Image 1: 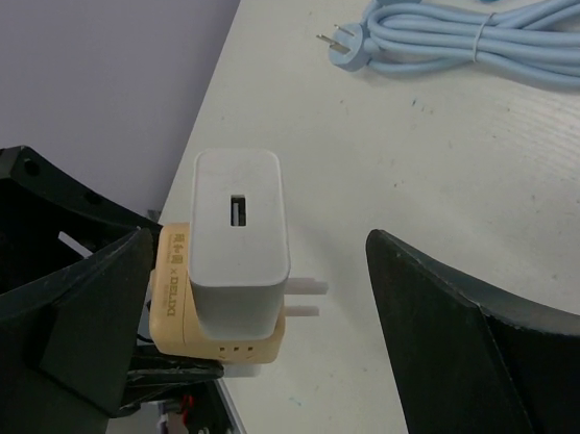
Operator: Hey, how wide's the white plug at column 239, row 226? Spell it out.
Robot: thirty millimetres
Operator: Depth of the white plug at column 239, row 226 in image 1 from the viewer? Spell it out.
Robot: one hundred thirty-one millimetres
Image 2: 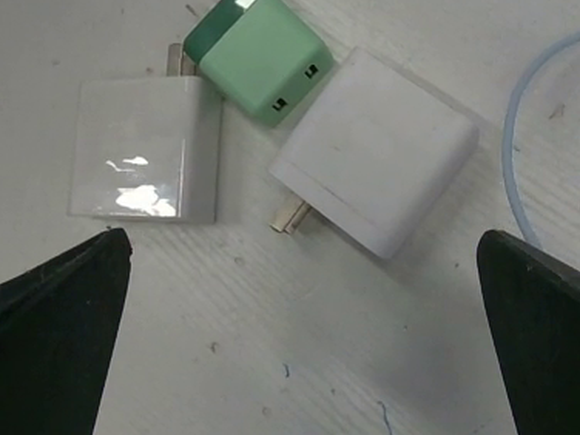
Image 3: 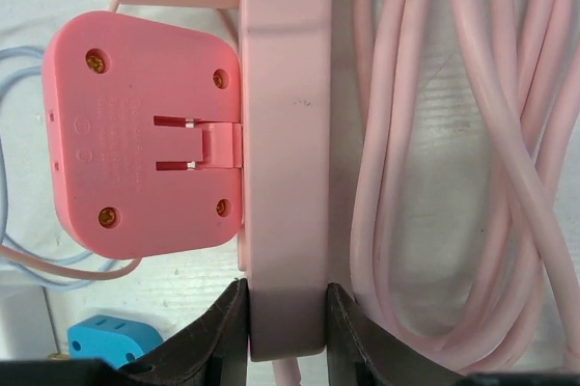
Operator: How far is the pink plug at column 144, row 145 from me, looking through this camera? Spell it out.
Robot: one hundred sixteen millimetres
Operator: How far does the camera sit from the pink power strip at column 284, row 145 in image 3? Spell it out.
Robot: one hundred twenty-eight millimetres
